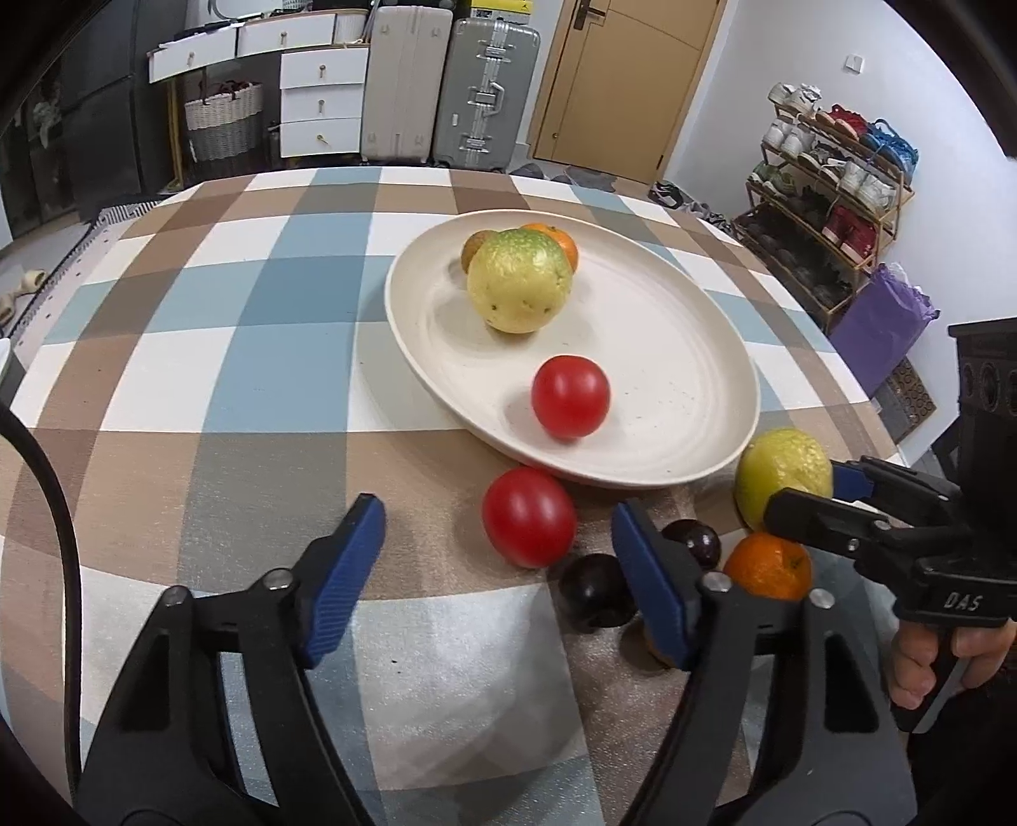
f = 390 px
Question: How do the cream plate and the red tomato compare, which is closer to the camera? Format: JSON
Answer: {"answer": "red tomato"}

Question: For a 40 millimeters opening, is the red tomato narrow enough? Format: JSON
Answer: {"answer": true}

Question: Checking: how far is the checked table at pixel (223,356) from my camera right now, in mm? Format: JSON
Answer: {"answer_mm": 143}

